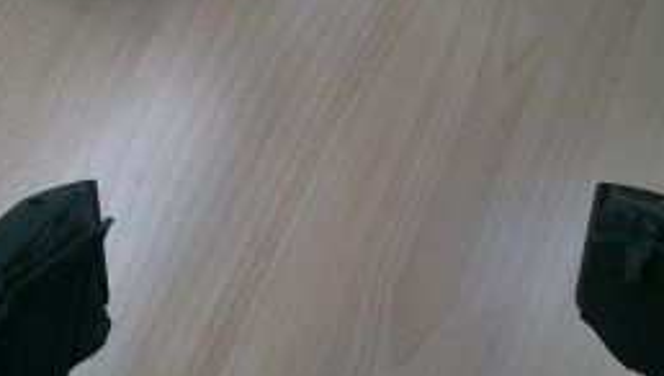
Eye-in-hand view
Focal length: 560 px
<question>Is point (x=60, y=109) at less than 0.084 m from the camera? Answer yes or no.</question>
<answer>No.</answer>
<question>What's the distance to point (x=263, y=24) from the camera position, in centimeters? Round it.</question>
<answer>22 cm.</answer>
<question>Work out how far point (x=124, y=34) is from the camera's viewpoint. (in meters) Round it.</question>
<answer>0.20 m.</answer>
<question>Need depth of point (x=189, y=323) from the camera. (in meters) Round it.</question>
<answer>0.18 m.</answer>
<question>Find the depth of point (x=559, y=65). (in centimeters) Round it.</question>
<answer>24 cm.</answer>
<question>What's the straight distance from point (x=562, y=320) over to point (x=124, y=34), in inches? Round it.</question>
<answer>8 in.</answer>
